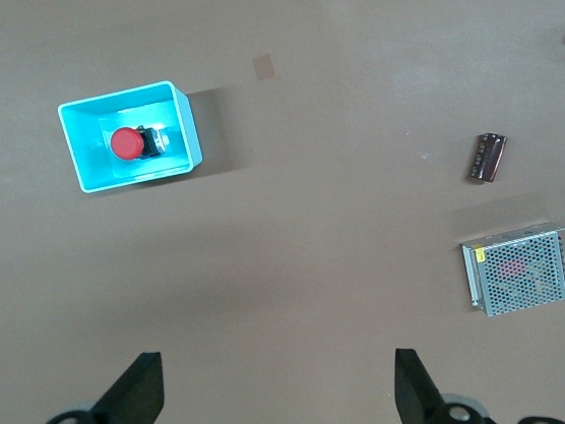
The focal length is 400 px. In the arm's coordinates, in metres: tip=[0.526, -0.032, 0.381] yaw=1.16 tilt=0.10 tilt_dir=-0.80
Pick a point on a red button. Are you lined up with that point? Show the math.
Red button: pixel (127, 145)
Where the gripper would land: (309, 203)
Offset right in the picture ≈ -0.211 m
Offset up in the picture ≈ 0.085 m
Picture right, in the arm's axes = (cos(yaw), sin(yaw)) = (cos(1.16), sin(1.16)) = (0.399, 0.917)
Picture up, in the arm's axes = (-sin(yaw), cos(yaw)) = (-0.917, 0.399)
Move = offset right × picture right + offset up × picture up = -0.211 × (0.399, 0.917) + 0.085 × (-0.917, 0.399) = (-0.162, -0.160) m
Target = tip + move = (0.526, -0.032) + (-0.162, -0.160) = (0.364, -0.192) m
Length of the move = √((-0.162)² + (-0.160)²) = 0.228 m
Lined up (within 0.02 m)? 0.228 ≥ 0.02, so no
